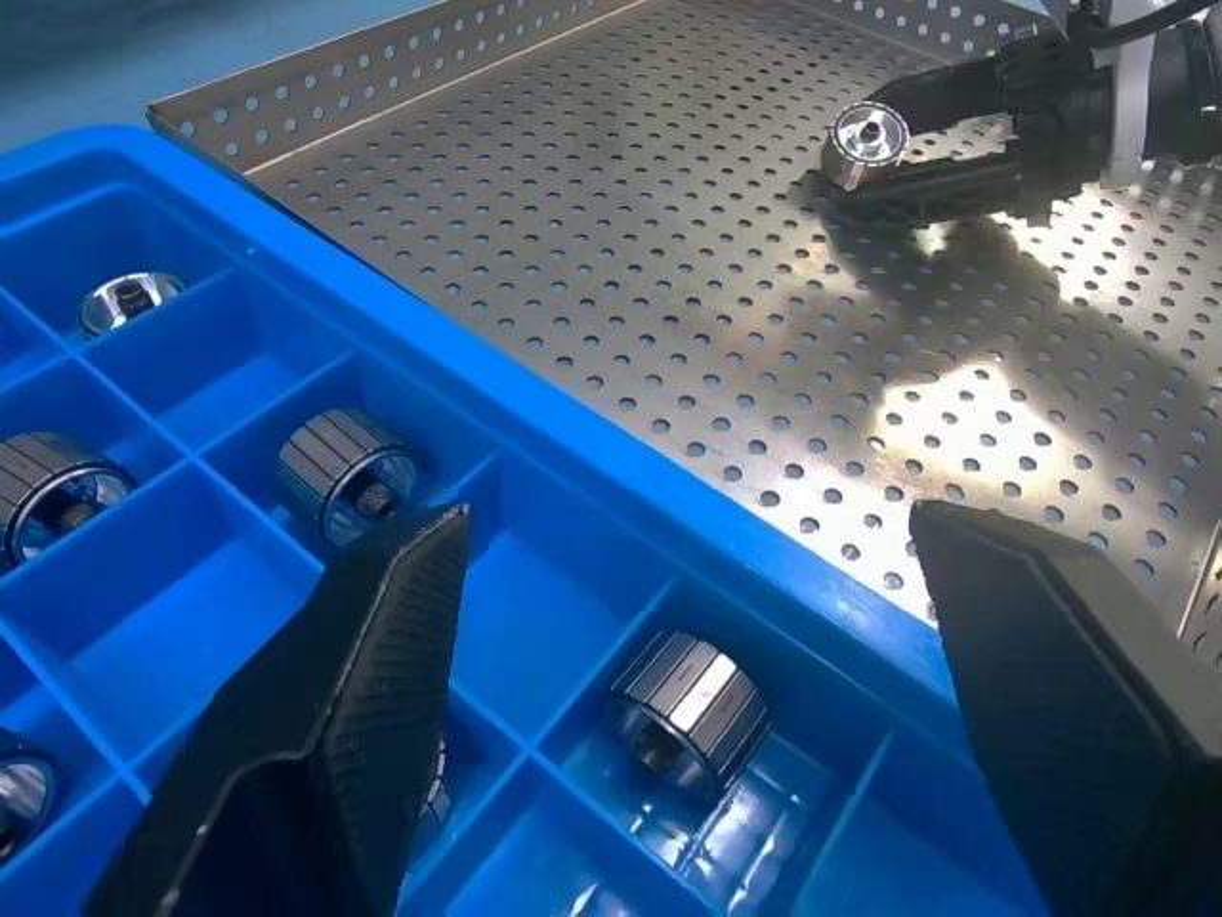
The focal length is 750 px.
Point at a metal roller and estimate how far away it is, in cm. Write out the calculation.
Pixel: (690, 711)
Endpoints: (629, 665), (747, 762)
Apparent size = √((747 − 629)² + (762 − 665)²) = 153 px
True size ≈ 3.2 cm
Depth = focal length × true size / apparent size = 750 × 3.2 / 153 = 15.7 cm
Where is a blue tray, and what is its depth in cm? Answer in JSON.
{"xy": [860, 778], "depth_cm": 14.7}
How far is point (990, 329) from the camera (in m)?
0.30
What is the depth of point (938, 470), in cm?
25.6
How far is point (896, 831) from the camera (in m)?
0.17
